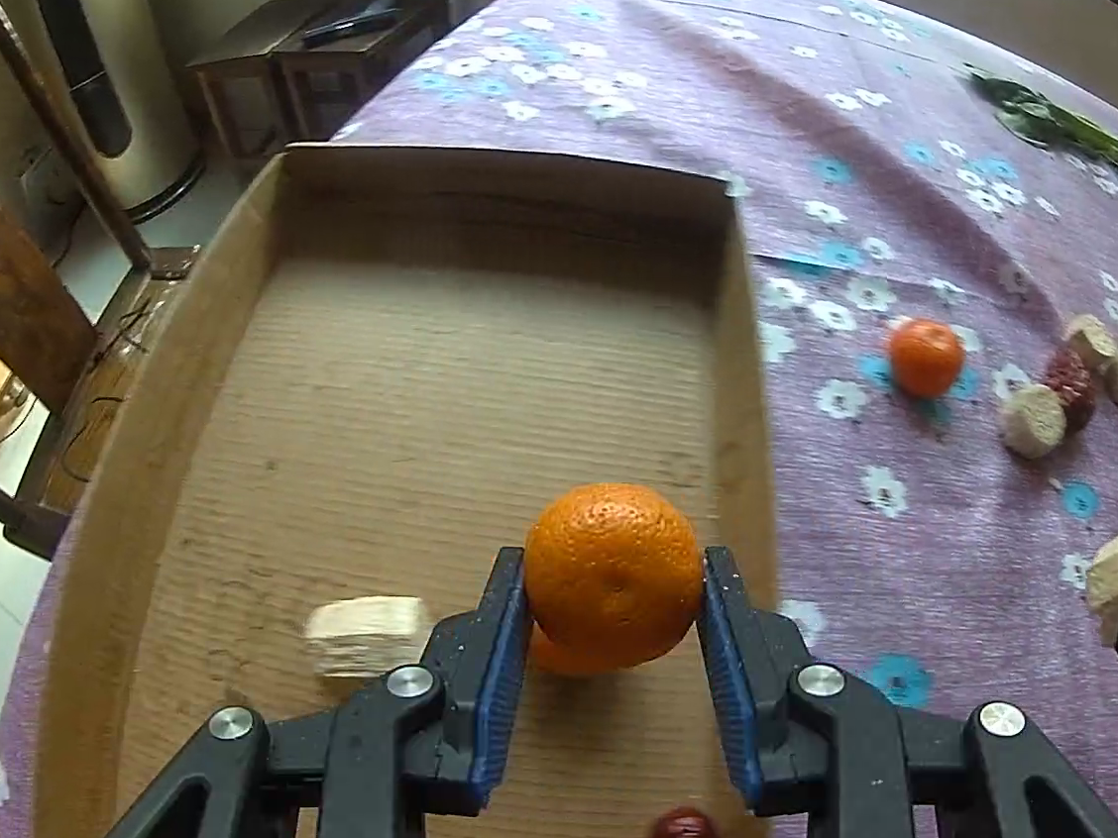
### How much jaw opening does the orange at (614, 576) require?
3.2 cm

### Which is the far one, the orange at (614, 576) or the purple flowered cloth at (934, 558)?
the purple flowered cloth

